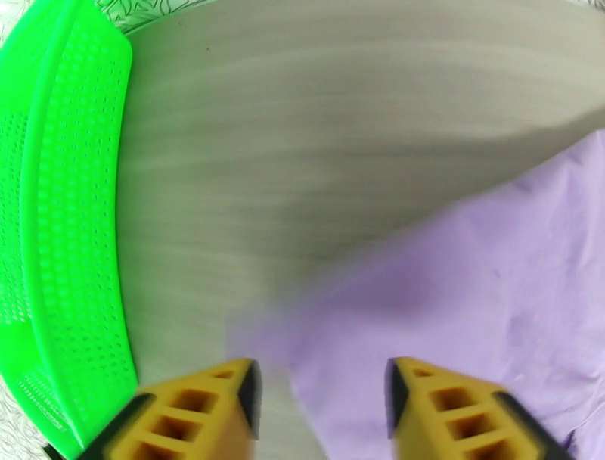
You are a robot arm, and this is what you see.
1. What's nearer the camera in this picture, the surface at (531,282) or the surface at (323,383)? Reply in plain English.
The closer one is the surface at (531,282).
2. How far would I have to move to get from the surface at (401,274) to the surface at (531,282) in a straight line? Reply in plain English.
It's about 74 millimeters.
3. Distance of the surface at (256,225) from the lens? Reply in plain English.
I'd say 168 millimeters.
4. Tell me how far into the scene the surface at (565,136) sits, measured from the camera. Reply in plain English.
Around 126 millimeters.
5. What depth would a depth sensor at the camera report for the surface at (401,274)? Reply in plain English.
The camera is 152 millimeters from the surface at (401,274).
